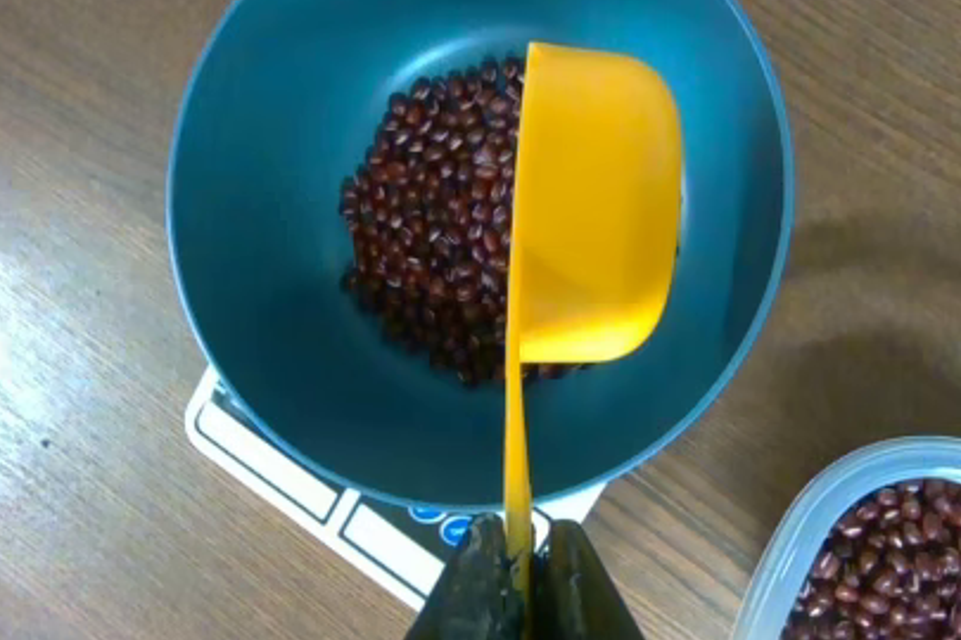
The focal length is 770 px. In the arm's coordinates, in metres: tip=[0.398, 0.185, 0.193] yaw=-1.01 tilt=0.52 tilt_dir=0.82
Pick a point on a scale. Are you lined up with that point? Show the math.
Scale: at (392, 539)
Spot straight below the gripper: (601, 435)
Gap right in the picture: about -0.083 m
Gap up in the picture: about -0.049 m
Picture right, in the arm's axes = (cos(yaw), sin(yaw)) = (cos(-1.01), sin(-1.01)) = (0.532, -0.847)
Picture up, in the arm's axes = (-sin(yaw), cos(yaw)) = (0.847, 0.532)
Move = gap right * picture right + gap up * picture up = -0.083 * (0.532, -0.847) + (-0.049) * (0.847, 0.532) = (-0.086, 0.044) m
New position = tip + move = (0.398, 0.185) + (-0.086, 0.044) = (0.312, 0.229) m
Length of the move = sqrt((-0.086)^2 + 0.044^2) = 0.097 m
Lined up (within 0.02 m)? 0.097 >= 0.02, so no
